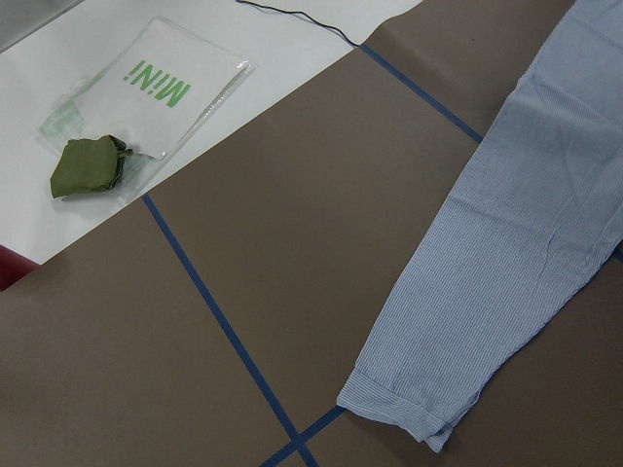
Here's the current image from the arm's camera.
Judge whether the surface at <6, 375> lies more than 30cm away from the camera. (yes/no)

yes

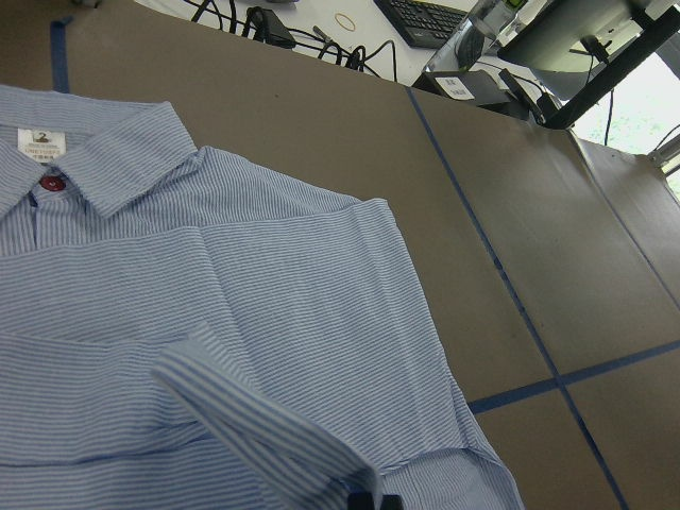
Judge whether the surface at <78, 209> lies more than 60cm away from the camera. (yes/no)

no

